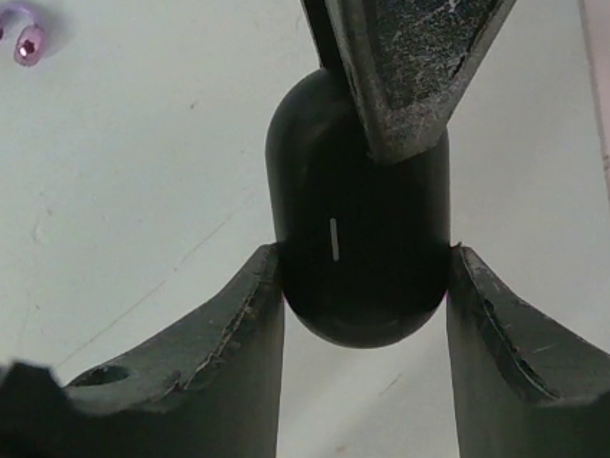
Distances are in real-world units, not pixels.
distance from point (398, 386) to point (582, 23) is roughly 0.356 m
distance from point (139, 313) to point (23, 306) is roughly 0.059 m
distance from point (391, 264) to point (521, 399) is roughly 0.065 m
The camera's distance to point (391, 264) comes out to 0.130 m.
